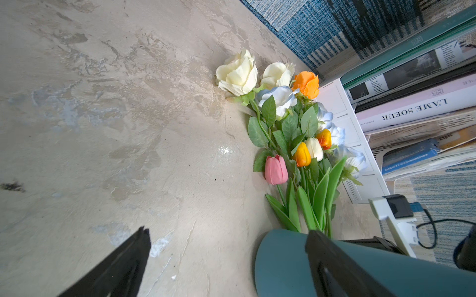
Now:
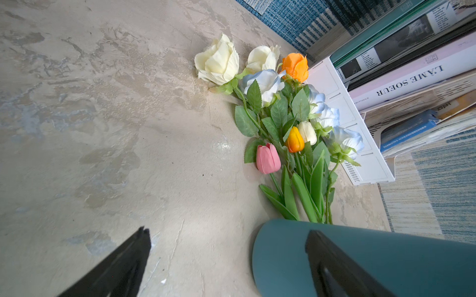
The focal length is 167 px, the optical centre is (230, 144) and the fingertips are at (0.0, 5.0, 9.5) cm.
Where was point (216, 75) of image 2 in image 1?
[236, 87]
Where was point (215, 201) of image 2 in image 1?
[225, 206]
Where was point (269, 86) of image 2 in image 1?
[283, 102]
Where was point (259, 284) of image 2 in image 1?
[259, 290]
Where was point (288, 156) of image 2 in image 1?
[295, 169]
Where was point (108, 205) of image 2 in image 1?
[130, 199]
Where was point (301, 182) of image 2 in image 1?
[305, 195]
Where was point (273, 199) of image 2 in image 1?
[278, 209]
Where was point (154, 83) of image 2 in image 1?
[178, 88]
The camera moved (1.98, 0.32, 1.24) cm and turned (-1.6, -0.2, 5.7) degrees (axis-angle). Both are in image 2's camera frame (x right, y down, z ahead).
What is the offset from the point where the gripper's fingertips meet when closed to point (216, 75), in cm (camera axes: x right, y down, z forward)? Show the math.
In image 1: (236, 87)
Lens distortion: small
Corrected for the turn = (236, 87) rotated by (1.6, 0.2, -5.7) degrees = (231, 81)
Shift in x = 231 − 216 = 15 px
Pixels from centre = 231 − 230 = 1 px
Depth = (focal length × move right − pixels from centre × move ahead) ÷ shift = (167 × 1.98 − 1 × 1.24) ÷ 15 = (330.66 − 1.24) ÷ 15 = 329.42 ÷ 15 = 22.0 cm
Right of the camera ≈ -1.8 cm
Down from the camera ≈ -8.6 cm
Offset = (right, down, depth) − fingertips = (-1.8, -8.6, 22.0) − (0.0, 5.0, 9.5) = (-1.8, -13.6, 12.5) cm
Between the fingers? no
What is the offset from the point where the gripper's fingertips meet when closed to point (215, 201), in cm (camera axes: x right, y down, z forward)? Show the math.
In image 1: (225, 206)
Lens distortion: small, but non-square pixels can throw off triangulation
Depth by eye ≈ 21.3 cm
Right of the camera ≈ -1.9 cm
Down from the camera ≈ 6.9 cm
Offset = (right, down, depth) − fingertips = (-1.9, 6.9, 21.3) − (0.0, 5.0, 9.5) = (-1.9, 1.9, 11.8) cm
Between the fingers? no
